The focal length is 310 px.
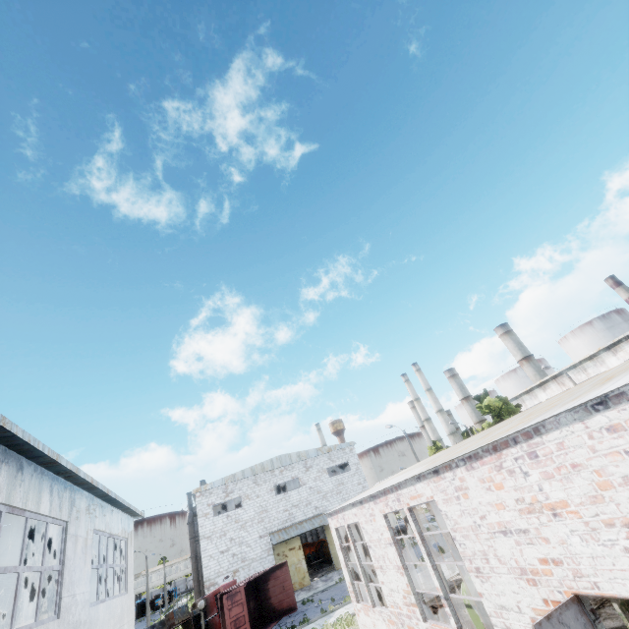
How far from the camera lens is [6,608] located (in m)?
13.5

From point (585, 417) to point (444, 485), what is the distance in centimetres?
457

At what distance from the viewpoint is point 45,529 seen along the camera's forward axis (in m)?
7.73

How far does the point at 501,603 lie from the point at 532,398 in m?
40.9

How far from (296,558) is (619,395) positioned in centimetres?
3434

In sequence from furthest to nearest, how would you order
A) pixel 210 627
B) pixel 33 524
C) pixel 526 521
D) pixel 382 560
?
pixel 210 627
pixel 382 560
pixel 33 524
pixel 526 521

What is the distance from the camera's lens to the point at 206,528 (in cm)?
3078

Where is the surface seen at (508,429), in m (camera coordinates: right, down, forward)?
(4.69, 2.79, 7.60)

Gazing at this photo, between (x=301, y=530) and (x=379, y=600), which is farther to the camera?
(x=301, y=530)

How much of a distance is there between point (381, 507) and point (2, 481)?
1120 centimetres

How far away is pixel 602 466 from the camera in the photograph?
205 inches

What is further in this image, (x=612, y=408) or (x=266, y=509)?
(x=266, y=509)

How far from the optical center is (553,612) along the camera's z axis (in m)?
5.58

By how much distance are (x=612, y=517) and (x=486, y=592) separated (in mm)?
4397

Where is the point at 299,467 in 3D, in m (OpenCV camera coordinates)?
(-1.75, 17.58, 36.19)

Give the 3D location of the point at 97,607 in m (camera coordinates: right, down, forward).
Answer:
(-7.03, 9.51, 10.20)

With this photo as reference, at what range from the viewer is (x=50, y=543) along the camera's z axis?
49.3 ft

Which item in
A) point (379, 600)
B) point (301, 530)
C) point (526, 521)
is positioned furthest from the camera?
point (301, 530)

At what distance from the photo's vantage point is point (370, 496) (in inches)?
501

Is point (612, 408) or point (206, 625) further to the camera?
point (206, 625)

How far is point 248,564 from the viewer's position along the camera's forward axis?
2989 centimetres

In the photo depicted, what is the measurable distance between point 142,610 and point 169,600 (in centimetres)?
618

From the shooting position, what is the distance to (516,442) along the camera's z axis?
21.6 feet
